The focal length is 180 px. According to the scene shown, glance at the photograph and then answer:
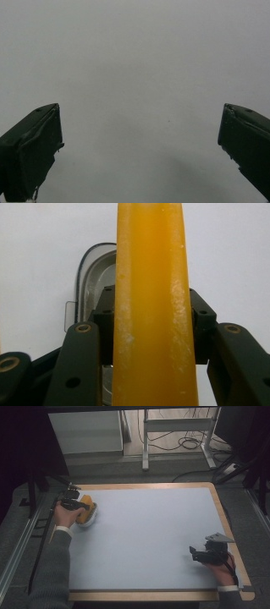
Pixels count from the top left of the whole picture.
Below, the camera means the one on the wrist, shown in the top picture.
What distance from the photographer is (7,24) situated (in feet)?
0.622

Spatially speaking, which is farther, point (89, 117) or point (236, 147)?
point (89, 117)

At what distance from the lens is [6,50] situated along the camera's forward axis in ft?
0.557

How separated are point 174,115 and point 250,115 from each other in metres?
0.068

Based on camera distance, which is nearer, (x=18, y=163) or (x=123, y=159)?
(x=18, y=163)

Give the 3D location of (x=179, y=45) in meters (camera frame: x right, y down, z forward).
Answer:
(0.044, -0.056, 0.185)

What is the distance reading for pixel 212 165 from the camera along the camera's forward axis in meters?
0.127

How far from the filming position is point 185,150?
0.131m

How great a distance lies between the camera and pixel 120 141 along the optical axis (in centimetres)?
13.1

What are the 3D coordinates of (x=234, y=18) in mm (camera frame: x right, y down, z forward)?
(111, -93, 213)

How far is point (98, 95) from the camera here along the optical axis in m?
0.149

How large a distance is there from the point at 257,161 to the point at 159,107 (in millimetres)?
83

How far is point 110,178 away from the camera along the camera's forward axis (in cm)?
11.8

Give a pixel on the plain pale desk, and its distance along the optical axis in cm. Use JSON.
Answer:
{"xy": [134, 84], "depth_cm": 15.7}

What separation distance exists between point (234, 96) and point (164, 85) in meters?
0.059

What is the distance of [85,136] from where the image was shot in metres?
0.131

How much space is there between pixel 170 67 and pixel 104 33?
7.9 cm

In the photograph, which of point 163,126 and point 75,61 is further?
point 75,61
